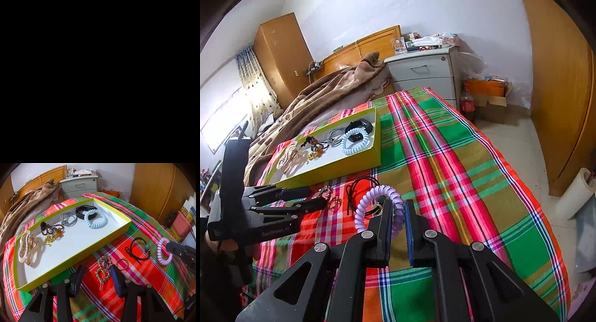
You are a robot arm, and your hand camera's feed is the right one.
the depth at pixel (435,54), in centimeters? Maybe 62.6 centimeters.
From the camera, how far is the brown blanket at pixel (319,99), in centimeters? The brown blanket at pixel (319,99) sits about 66.3 centimeters away.
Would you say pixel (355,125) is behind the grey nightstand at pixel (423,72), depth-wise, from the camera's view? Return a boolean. false
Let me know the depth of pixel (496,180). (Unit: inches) 5.8 inches from the camera.
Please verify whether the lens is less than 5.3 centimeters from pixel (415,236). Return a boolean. false
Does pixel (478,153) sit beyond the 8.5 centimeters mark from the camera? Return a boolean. true
